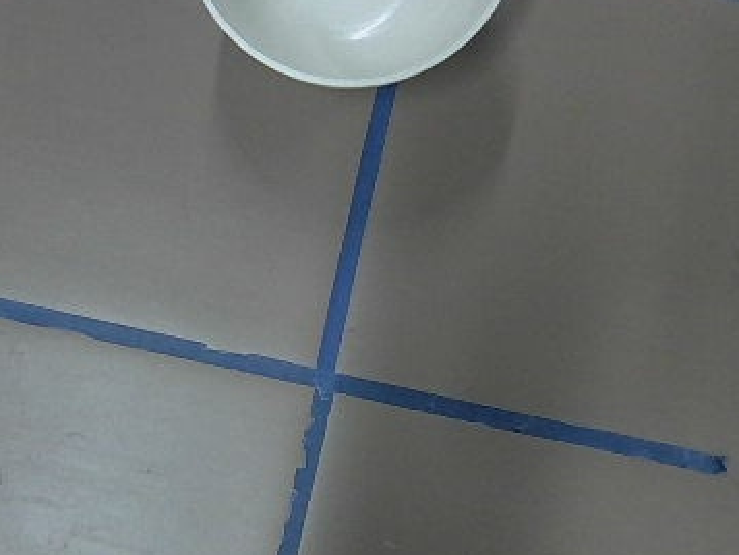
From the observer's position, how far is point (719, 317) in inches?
19.61

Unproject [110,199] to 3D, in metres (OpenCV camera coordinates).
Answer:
(-0.133, -0.040, 0.486)

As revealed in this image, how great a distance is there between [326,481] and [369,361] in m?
0.065

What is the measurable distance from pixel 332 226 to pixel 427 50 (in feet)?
0.323

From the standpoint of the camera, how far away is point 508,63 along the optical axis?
498 mm

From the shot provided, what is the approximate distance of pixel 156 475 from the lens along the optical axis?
1.585 feet

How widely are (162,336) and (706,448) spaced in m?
0.283

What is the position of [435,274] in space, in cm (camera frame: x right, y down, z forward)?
(3.4, -0.1, 49.3)

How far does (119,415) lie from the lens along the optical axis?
0.483 m

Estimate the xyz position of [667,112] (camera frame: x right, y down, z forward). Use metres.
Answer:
(0.151, -0.084, 0.501)

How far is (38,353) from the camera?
0.482 meters

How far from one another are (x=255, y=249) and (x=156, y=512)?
14.4 cm

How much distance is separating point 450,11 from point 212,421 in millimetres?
237

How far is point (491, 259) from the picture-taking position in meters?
0.494

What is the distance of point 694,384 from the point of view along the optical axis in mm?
497

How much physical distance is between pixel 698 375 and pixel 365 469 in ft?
0.576

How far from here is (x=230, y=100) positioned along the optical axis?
0.491 m

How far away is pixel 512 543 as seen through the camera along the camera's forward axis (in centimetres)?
49.0
